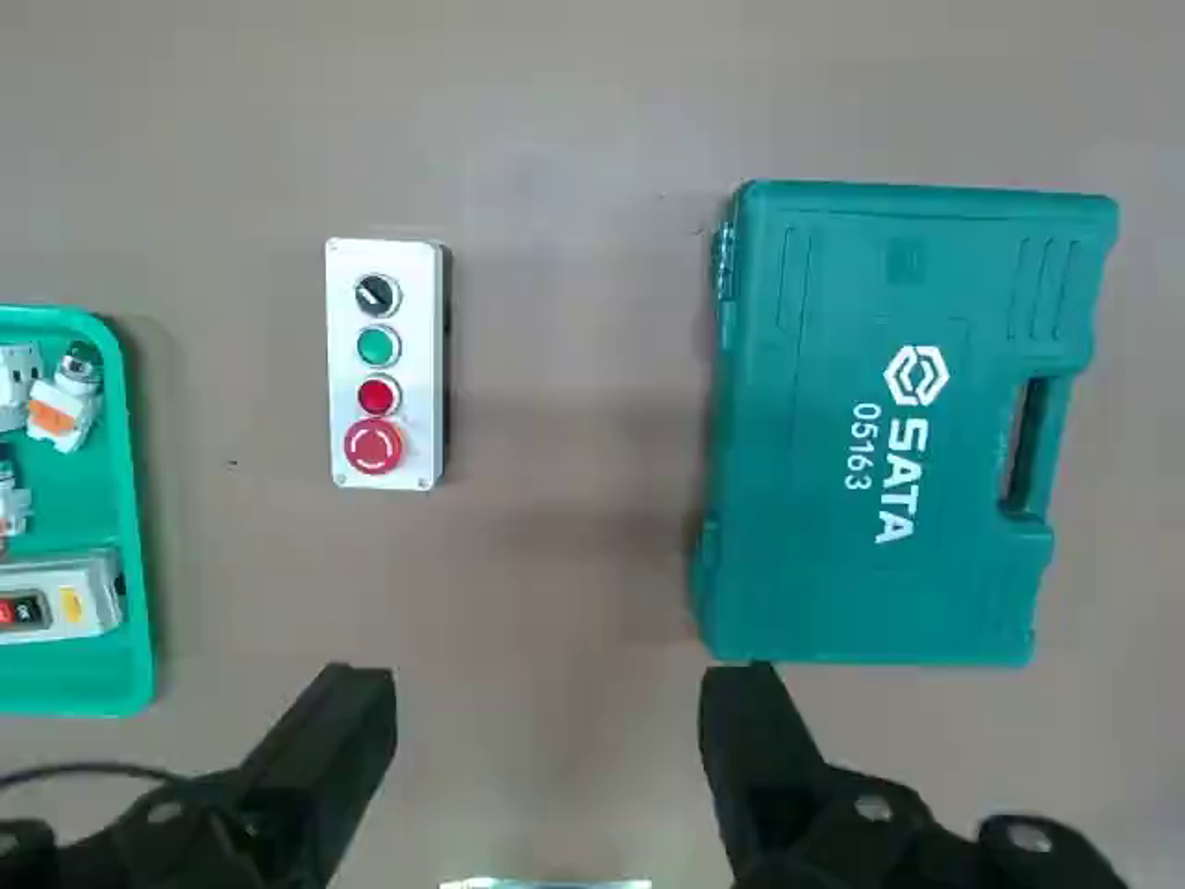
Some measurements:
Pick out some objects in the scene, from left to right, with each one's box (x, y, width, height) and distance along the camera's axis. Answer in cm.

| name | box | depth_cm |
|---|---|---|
| green plastic tray | [0, 306, 156, 411] | 56.9 |
| teal plastic tool case | [691, 182, 425, 483] | 48.3 |

